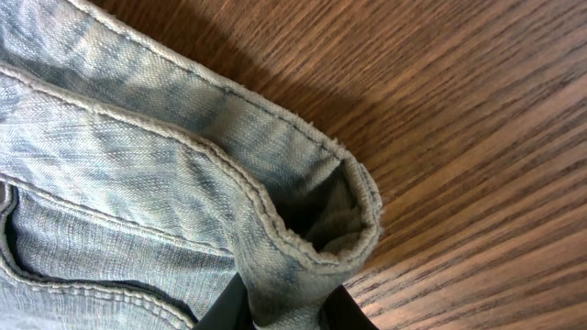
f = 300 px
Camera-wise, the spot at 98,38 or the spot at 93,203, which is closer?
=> the spot at 98,38
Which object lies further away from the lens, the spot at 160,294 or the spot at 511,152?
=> the spot at 160,294
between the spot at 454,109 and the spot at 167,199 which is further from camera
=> the spot at 167,199
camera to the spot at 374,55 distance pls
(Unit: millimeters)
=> about 69 millimeters
